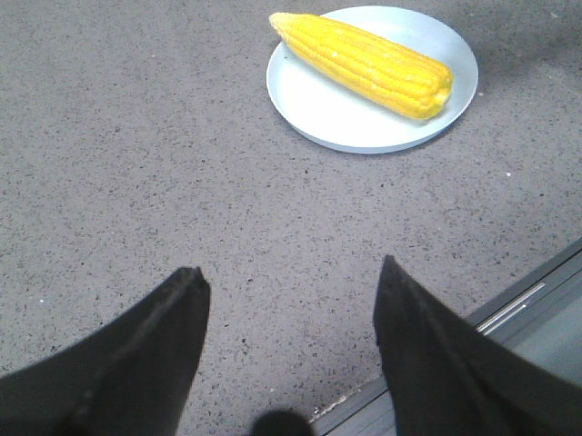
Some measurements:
How far is the corn at (x=409, y=82) from me, looking through this camera? Answer in millimetres. Just the number.
Answer: 350
For a two-finger grasp, how wide is the corn at (x=409, y=82)? Answer in millimetres. Just the number.
Answer: 46
Work out how far the corn at (x=409, y=82) is from the plate at (x=340, y=120). Answer in millimetres. Just the number.
Answer: 66
